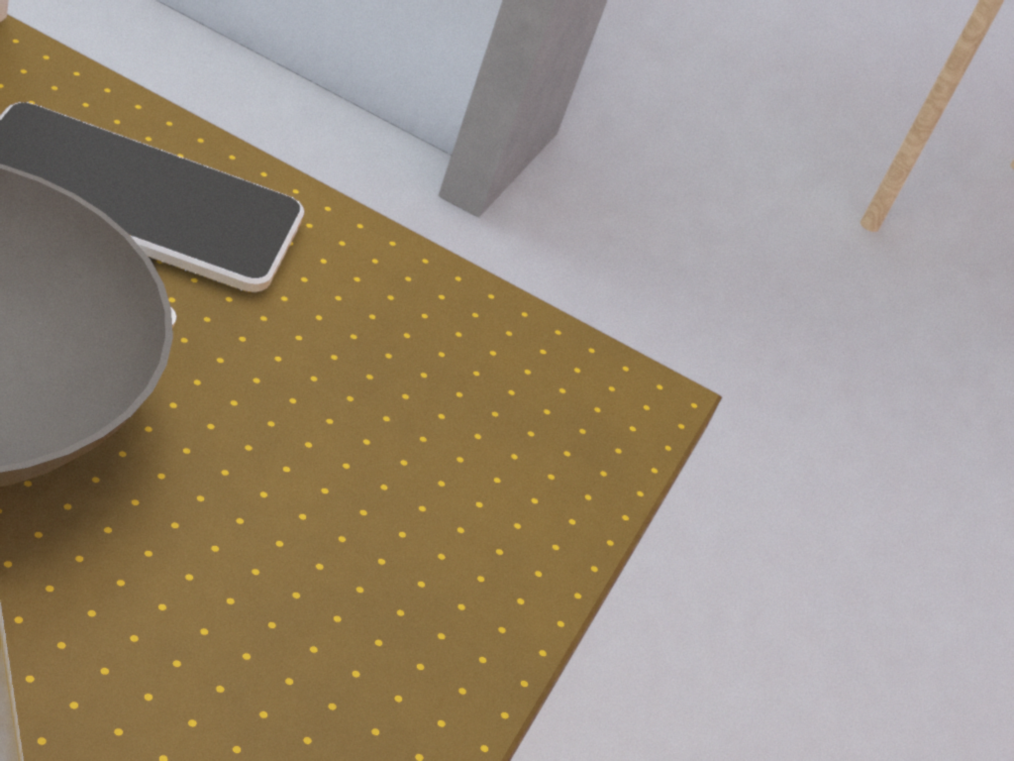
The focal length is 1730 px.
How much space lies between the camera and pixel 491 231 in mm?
2086

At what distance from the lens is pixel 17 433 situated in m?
0.708

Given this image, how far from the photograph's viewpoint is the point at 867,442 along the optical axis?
1.999 m

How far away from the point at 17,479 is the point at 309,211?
0.281m

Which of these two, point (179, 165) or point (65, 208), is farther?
point (179, 165)

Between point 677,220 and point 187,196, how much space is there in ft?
4.684

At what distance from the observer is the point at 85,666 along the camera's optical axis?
64.5 cm

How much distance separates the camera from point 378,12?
6.909ft

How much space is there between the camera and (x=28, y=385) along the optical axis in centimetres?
73.0

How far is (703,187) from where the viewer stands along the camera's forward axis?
229.4 cm

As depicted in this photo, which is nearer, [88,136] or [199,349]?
[199,349]

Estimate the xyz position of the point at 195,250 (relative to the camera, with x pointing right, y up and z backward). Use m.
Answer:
(-0.147, 0.062, -0.819)

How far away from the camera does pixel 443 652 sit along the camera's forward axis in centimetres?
69.9

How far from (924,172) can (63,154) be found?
6.074 ft

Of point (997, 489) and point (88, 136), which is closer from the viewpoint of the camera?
point (88, 136)

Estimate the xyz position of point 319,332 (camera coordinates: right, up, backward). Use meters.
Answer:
(-0.089, 0.023, -0.819)

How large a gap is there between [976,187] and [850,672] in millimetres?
1027

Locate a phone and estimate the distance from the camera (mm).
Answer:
(157,196), 840 mm
